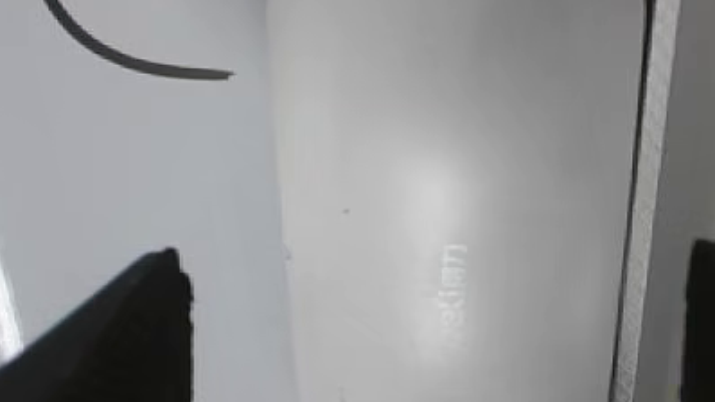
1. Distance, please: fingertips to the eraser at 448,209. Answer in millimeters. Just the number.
32
